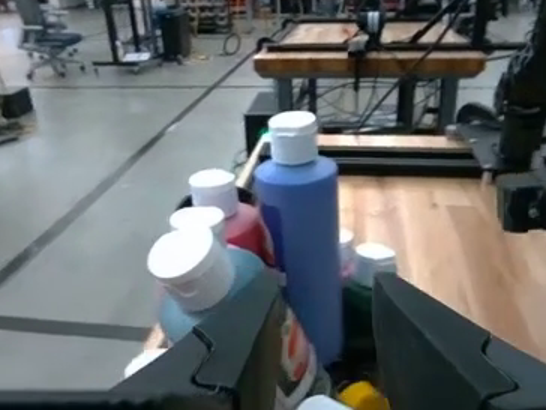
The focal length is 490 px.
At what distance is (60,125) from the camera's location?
409.5 cm

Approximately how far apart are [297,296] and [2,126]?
4460mm

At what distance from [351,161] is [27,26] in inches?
241.34

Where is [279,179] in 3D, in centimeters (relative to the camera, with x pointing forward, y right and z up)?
(27.6, 0.4, 1.4)

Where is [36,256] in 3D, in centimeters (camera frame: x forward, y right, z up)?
(224.3, -107.5, -23.4)

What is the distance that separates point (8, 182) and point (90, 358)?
1888mm

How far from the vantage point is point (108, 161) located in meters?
3.309

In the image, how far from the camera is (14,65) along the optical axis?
550.5cm

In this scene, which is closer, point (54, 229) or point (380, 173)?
point (380, 173)

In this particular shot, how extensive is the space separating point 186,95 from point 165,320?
4.859 meters

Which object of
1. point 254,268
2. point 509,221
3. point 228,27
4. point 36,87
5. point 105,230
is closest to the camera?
point 254,268

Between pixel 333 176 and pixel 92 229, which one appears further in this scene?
pixel 92 229

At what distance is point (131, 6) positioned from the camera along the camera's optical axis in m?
5.844

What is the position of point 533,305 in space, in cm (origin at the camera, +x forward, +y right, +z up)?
(43.0, 23.8, -9.2)

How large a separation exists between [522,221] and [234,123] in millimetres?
3681

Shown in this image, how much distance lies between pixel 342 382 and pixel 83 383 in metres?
1.435

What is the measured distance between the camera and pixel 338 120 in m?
2.944

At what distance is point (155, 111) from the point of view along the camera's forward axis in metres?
4.322

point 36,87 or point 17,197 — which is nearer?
point 17,197

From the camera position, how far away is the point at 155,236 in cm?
236.2

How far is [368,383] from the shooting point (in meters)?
0.315

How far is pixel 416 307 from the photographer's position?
3.37 inches

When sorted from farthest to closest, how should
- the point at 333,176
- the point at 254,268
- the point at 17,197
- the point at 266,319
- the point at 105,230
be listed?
the point at 17,197, the point at 105,230, the point at 333,176, the point at 254,268, the point at 266,319
